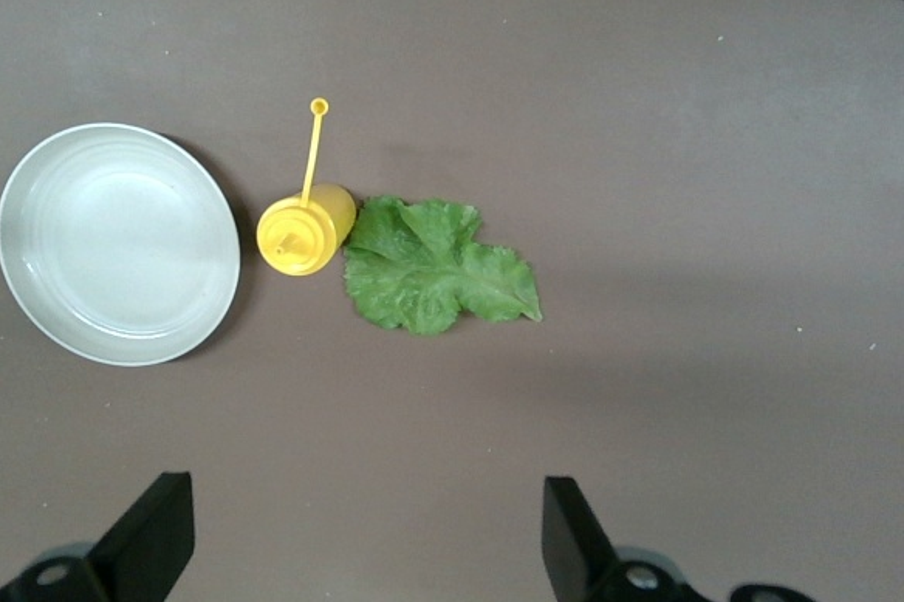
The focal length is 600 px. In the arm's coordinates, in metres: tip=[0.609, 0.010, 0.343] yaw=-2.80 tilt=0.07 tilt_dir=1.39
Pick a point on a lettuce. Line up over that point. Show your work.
Lettuce: pixel (432, 266)
Spot straight below the gripper: (408, 274)
Offset right in the picture ≈ 0.020 m
Offset up in the picture ≈ 0.006 m
Picture right, in the arm's axes = (cos(yaw), sin(yaw)) = (cos(-2.80), sin(-2.80)) = (-0.942, -0.335)
Picture up, in the arm's axes = (-sin(yaw), cos(yaw)) = (0.335, -0.942)
Move = offset right × picture right + offset up × picture up = 0.020 × (-0.942, -0.335) + 0.006 × (0.335, -0.942) = (-0.017, -0.012) m
Target = tip + move = (0.609, 0.010) + (-0.017, -0.012) = (0.592, -0.002) m
Length of the move = √((-0.017)² + (-0.012)²) = 0.021 m
Lined up already (within 0.02 m)? 0.021 ≥ 0.02, so no
